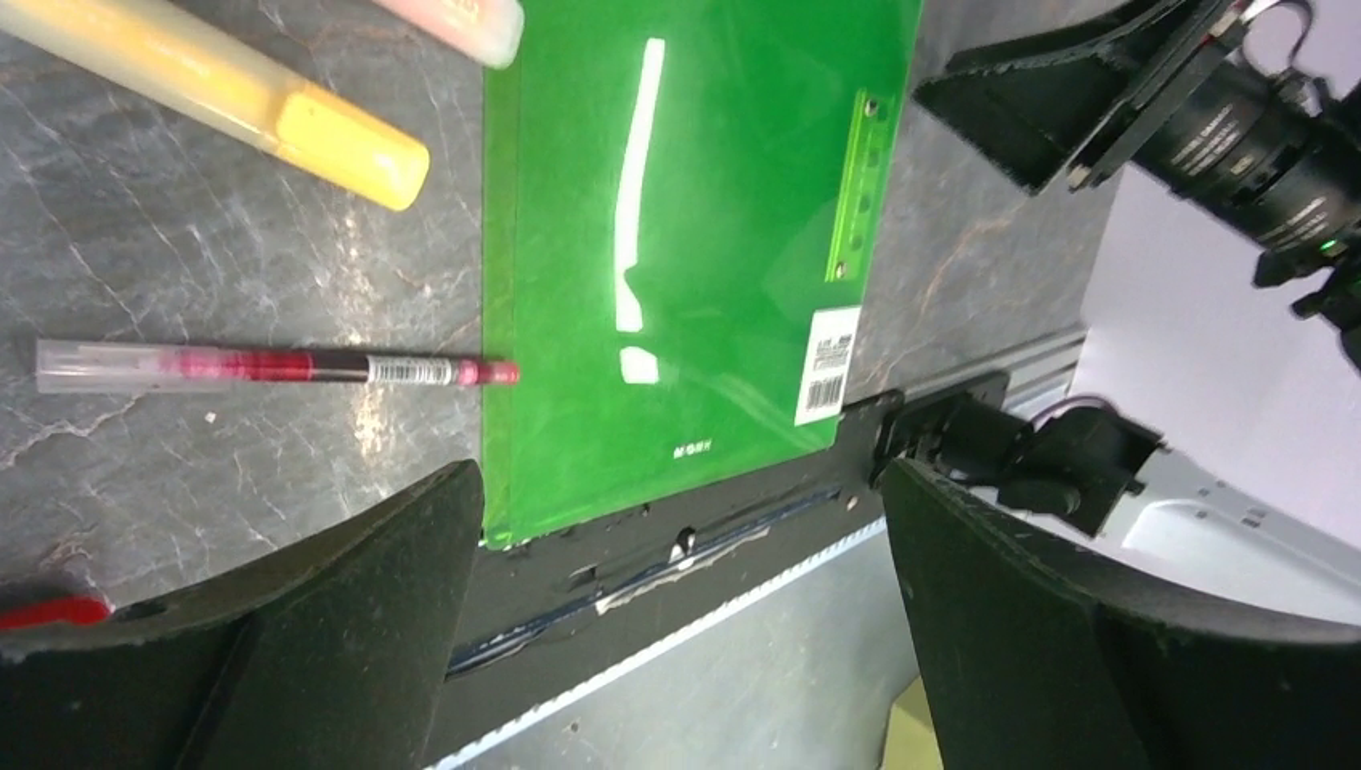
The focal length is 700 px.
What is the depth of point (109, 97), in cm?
17.4
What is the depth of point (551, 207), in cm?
26.9
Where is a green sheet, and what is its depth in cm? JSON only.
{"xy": [687, 111], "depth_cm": 29.6}
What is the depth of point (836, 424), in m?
0.477
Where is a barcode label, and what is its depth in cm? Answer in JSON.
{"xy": [389, 369], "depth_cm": 24.0}
